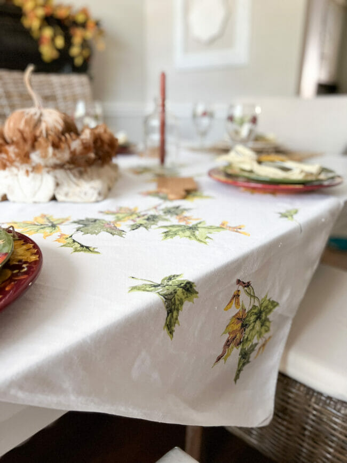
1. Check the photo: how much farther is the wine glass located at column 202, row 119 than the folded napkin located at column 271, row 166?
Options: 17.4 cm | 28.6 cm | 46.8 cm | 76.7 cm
46.8 cm
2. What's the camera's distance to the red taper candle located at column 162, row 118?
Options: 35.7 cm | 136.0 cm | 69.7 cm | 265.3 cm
136.0 cm
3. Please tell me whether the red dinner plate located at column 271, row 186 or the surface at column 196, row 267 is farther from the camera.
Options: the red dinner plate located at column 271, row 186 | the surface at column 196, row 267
the red dinner plate located at column 271, row 186
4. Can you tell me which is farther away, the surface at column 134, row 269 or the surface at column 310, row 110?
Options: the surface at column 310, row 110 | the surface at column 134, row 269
the surface at column 310, row 110
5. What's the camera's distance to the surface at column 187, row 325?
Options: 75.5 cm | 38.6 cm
75.5 cm
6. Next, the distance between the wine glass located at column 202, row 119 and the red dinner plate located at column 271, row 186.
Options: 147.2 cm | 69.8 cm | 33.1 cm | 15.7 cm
69.8 cm
